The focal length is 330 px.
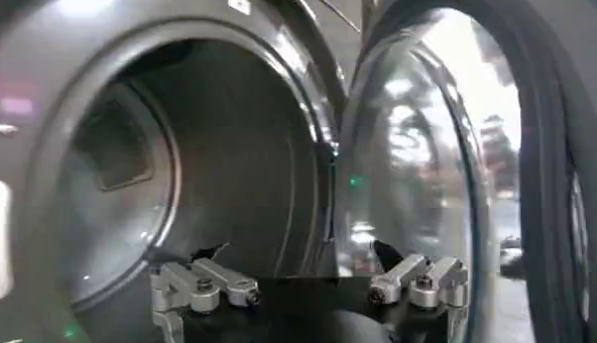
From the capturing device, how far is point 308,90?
0.556 m

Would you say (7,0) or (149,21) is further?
(149,21)

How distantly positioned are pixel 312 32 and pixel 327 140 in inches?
7.24

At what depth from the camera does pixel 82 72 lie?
267 millimetres

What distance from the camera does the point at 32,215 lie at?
24.2 cm

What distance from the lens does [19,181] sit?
23.4cm

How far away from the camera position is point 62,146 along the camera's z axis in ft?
0.848

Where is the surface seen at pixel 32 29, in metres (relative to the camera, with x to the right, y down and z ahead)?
(-0.193, -0.103, 0.235)

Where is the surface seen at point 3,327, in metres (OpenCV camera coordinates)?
(-0.207, 0.109, 0.228)

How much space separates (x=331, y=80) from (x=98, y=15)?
1.186ft

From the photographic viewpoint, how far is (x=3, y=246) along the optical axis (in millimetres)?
227

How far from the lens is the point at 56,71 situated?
0.251m

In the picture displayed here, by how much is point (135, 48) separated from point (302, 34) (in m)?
0.265

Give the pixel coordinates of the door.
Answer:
(422, 153)

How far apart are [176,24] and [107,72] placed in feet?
0.323

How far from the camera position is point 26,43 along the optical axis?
0.764 feet
